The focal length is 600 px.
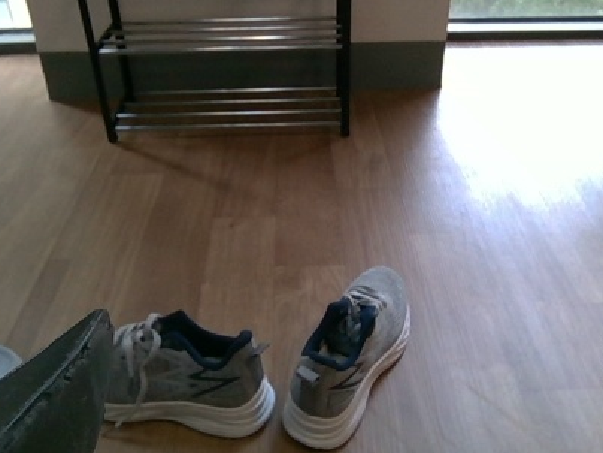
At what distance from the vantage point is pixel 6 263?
2.993ft

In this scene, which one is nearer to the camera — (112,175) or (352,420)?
(352,420)

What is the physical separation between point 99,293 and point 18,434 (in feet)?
2.707

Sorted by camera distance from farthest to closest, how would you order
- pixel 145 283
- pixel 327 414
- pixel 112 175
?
1. pixel 112 175
2. pixel 145 283
3. pixel 327 414

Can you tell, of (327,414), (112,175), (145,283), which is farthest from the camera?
(112,175)

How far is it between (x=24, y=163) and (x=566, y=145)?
1082mm

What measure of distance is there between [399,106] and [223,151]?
435 mm

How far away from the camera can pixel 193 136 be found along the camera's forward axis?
4.113 ft

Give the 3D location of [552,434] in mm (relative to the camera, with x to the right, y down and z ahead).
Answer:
(281, 231, 665)

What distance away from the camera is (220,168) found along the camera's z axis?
1.143 meters

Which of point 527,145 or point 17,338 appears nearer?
point 17,338

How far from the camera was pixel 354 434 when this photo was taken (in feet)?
2.207

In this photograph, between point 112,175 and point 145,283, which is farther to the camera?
point 112,175

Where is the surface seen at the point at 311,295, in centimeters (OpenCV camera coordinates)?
(1.4, 9.6, 84.4)

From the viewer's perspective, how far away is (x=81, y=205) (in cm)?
104.0

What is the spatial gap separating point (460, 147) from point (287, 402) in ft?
2.304

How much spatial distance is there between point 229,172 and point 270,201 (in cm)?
13.2

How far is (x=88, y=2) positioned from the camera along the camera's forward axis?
1.262 m

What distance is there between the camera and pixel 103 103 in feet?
4.167

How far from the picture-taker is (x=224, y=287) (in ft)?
2.827

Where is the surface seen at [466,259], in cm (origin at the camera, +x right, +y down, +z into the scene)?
(24.8, 4.9, 89.4)

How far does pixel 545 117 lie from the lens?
4.251 feet

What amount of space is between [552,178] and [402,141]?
0.303 metres
